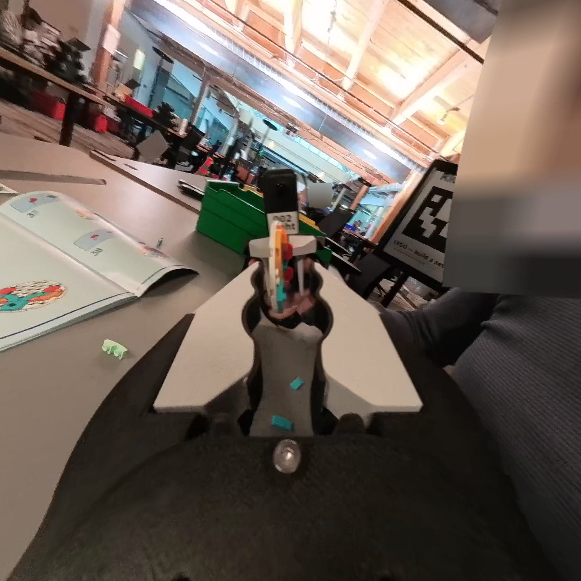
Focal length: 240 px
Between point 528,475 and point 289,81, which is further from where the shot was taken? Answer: In terms of distance to the camera, between point 289,81 and point 528,475 the larger belongs to point 289,81.
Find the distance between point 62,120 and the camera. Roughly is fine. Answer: The image puts point 62,120 at a depth of 3.9 meters.
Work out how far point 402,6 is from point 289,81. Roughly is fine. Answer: Going straight from point 402,6 to point 289,81 covers 2.4 meters.
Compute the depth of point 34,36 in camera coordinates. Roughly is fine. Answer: The depth of point 34,36 is 2.6 meters.
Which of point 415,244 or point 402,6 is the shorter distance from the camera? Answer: Of point 415,244 and point 402,6, the camera is closer to point 415,244.
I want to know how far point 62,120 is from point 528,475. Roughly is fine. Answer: distance from point 62,120 to point 528,475 is roughly 6.1 meters
